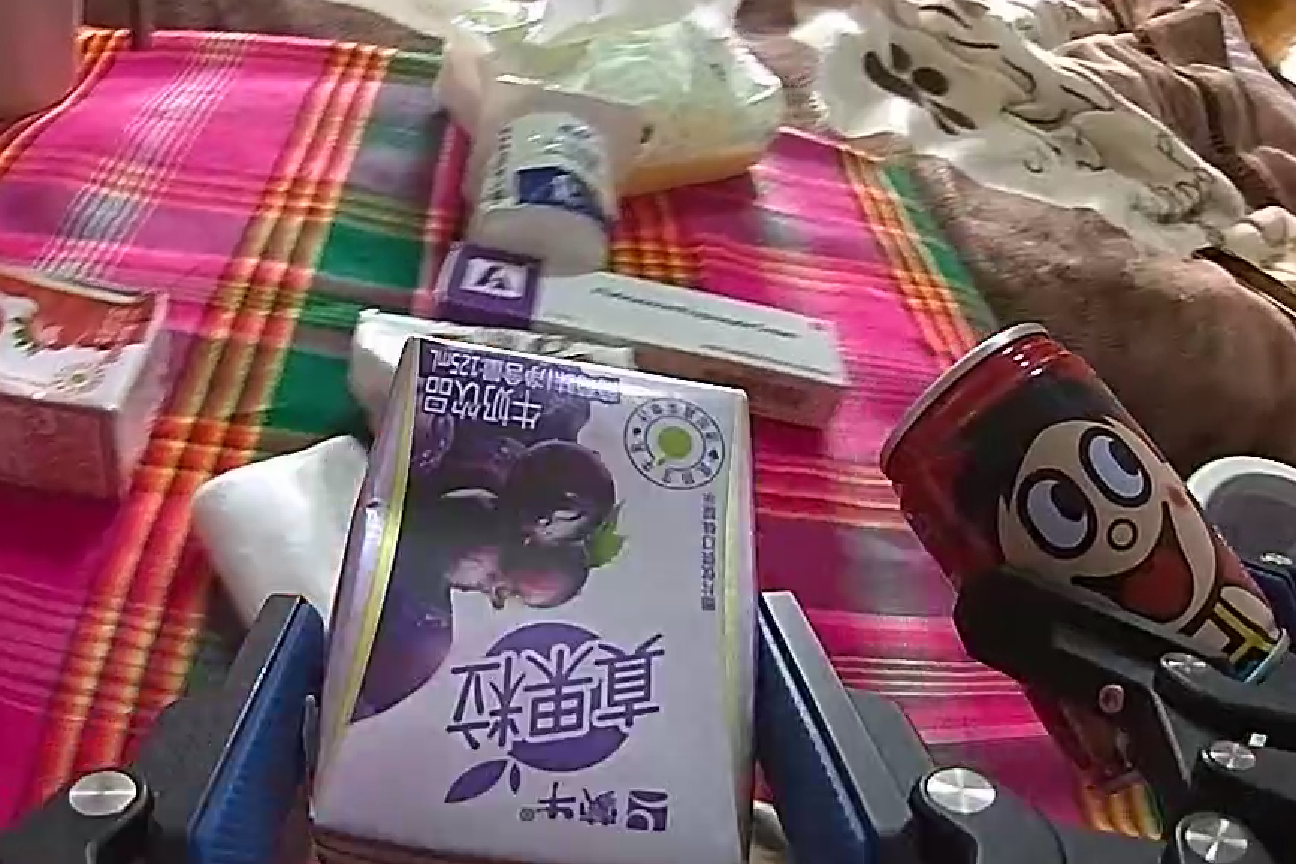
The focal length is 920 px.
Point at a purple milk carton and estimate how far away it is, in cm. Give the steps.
Pixel: (541, 637)
Edge pixels: (335, 604), (753, 646)
Size in the image = √((753 − 335)² + (646 − 604)²) = 420 px
Actual size ≈ 5.0 cm
Depth = focal length × actual size ÷ size in the image = 920 × 5.0 ÷ 420 = 11.0 cm
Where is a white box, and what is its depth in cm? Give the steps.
Pixel: (773, 355)
Edge pixels: (444, 263), (845, 383)
Size in the image = √((845 − 444)² + (383 − 263)²) = 419 px
Actual size ≈ 13.6 cm
Depth = focal length × actual size ÷ size in the image = 920 × 13.6 ÷ 419 = 29.9 cm
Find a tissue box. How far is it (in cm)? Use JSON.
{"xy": [18, 374], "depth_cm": 20.7}
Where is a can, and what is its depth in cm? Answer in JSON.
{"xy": [1014, 462], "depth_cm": 14.9}
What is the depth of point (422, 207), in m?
0.355
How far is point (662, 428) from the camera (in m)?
0.124
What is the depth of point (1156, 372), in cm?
58.2
